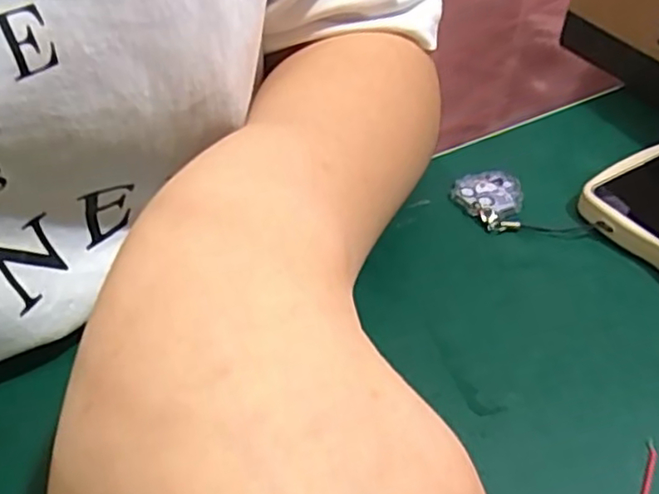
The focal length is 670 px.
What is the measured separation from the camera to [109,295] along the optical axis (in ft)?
0.427

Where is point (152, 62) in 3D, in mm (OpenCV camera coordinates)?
(-54, -56, 205)

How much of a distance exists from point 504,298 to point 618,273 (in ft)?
0.155

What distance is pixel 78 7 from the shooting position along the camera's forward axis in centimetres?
18.0

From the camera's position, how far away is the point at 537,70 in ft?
1.733

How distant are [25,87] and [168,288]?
0.090 meters

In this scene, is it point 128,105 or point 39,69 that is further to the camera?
point 128,105

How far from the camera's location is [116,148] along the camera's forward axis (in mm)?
217

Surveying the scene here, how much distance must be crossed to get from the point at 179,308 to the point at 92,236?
0.140 m

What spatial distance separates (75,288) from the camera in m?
0.236

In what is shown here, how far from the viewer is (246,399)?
0.114m

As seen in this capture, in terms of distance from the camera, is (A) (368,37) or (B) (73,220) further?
(A) (368,37)

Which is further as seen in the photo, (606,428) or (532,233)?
(532,233)

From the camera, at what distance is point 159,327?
0.120 metres

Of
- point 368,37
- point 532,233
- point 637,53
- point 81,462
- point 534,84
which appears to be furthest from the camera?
point 534,84

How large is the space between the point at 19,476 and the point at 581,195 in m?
0.252

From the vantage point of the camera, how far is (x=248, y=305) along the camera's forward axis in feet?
0.409

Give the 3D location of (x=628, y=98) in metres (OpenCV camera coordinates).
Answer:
(0.164, -0.082, 0.374)

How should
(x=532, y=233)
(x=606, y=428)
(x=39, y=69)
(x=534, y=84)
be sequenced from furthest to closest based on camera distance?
(x=534, y=84), (x=532, y=233), (x=606, y=428), (x=39, y=69)

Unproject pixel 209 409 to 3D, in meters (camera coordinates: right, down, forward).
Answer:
(-0.021, 0.028, 0.112)

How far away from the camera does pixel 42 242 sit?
22.6cm

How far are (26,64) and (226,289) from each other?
96mm
